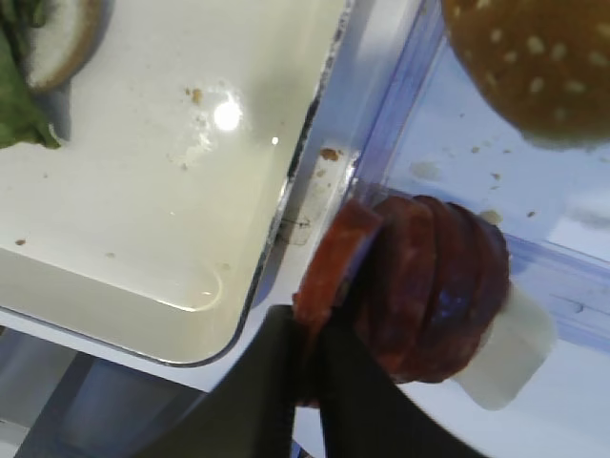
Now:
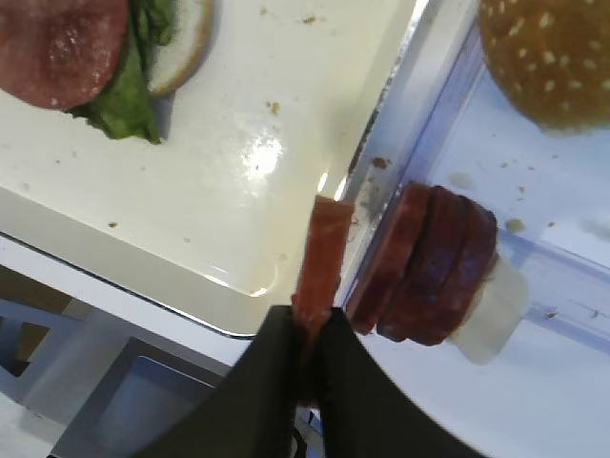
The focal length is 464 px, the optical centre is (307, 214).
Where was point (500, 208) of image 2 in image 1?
[473, 199]
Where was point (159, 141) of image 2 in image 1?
[58, 144]
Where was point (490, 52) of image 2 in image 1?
[452, 25]
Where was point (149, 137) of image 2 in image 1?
[43, 142]
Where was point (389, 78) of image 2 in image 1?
[329, 58]
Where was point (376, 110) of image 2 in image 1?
[317, 99]
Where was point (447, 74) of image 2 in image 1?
[403, 44]
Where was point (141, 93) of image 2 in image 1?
[19, 91]
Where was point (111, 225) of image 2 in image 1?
[18, 243]
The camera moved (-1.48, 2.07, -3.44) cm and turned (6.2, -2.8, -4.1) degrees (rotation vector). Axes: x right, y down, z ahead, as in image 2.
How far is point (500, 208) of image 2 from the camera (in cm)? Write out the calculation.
In image 1: (473, 199)
Lens distortion: small
With the camera's turn undone = (473, 199) rotated by (-6.2, 2.8, 4.1) degrees = (499, 262)
Disparity in y = 262 - 208 = 54 px
Pixels from centre = 262 - 214 = 48 px
Depth = (focal length * move down - pixels from centre * move ahead) / disparity = (464 * 2.07 - 48 * (-3.44)) / 54 = (960.48 - (-165.12)) / 54 = 1125.6 / 54 = 20.8 cm
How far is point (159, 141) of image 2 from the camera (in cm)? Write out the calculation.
In image 1: (58, 144)
Lens distortion: small
With the camera's turn undone = (58, 144) rotated by (-6.2, 2.8, 4.1) degrees = (93, 180)
Disparity in x = 93 - 159 = -66 px
Pixels from centre = 93 - 307 = -214 px
Depth = (focal length * move right - pixels from centre * move ahead) / disparity = (464 * (-1.48) - (-214) * (-3.44)) / (-66) = (-686.72 - 736.16) / (-66) = -1422.88 / (-66) = 21.6 cm
